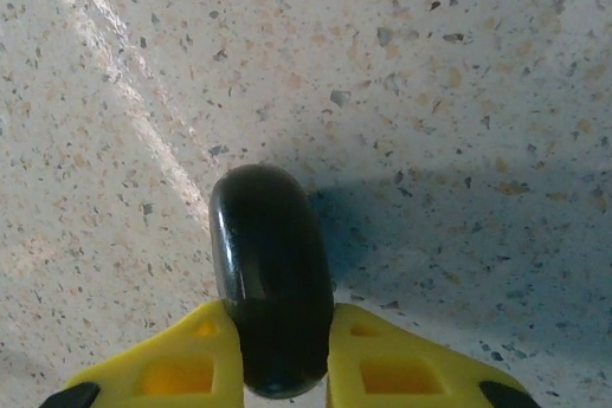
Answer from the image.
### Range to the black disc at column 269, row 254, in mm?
Depth: 83 mm.

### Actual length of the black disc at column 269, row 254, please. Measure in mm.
Best guess, 45 mm.

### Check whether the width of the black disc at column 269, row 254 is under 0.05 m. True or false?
true

